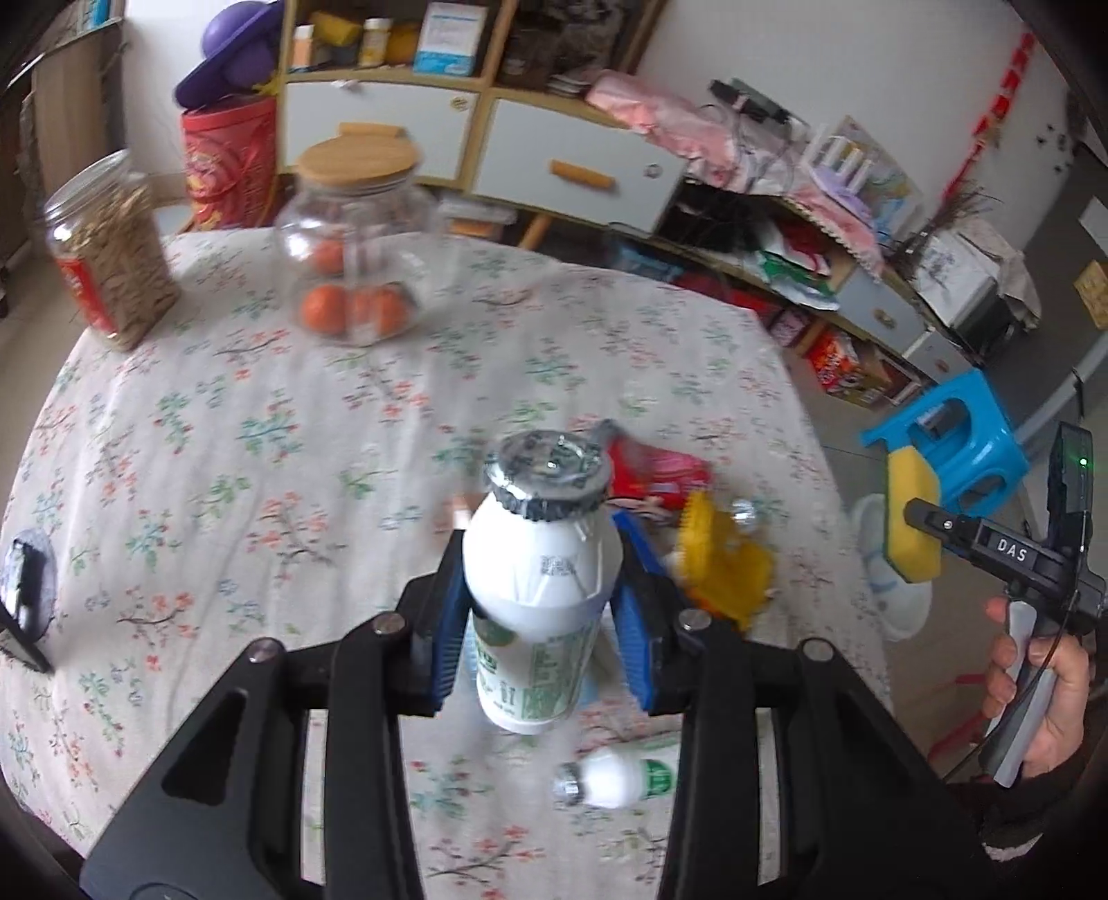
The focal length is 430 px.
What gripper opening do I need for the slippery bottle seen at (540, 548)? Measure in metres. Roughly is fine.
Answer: 0.03 metres.
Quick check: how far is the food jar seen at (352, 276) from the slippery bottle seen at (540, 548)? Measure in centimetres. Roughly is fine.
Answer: 22 centimetres.
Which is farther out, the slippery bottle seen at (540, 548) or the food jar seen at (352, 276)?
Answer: The food jar.
